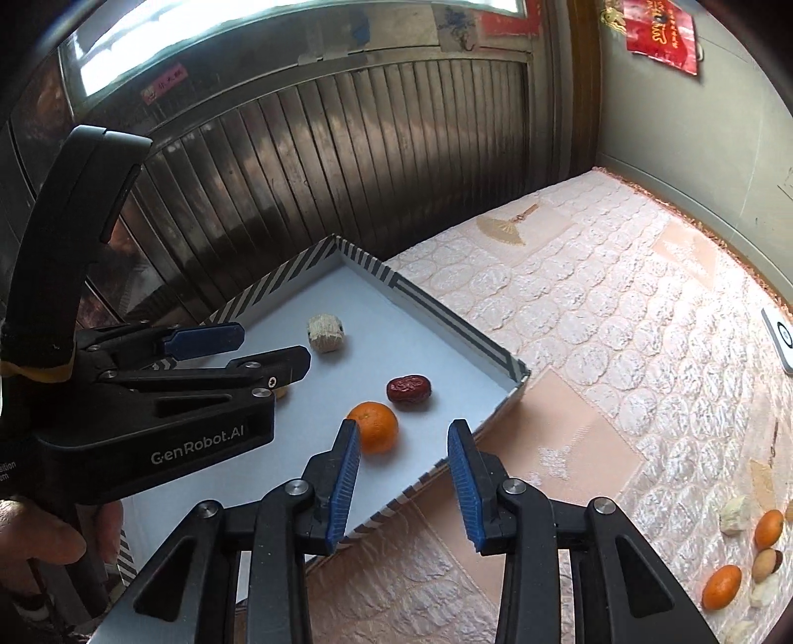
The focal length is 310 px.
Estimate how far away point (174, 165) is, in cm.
19.5
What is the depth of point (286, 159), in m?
0.269
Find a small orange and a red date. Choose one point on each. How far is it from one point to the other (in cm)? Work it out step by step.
Small orange: at (375, 419), depth ≈ 17.1 cm
Red date: at (409, 388), depth ≈ 19.1 cm
Gap across the image ≈ 2.5 cm
Depth gap = 19.1 - 17.1 = 2.0 cm
Total distance = √(gap across the image² + depth gap²) = √(2.5² + 2.0²) = 3.2 cm
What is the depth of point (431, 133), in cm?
34.4
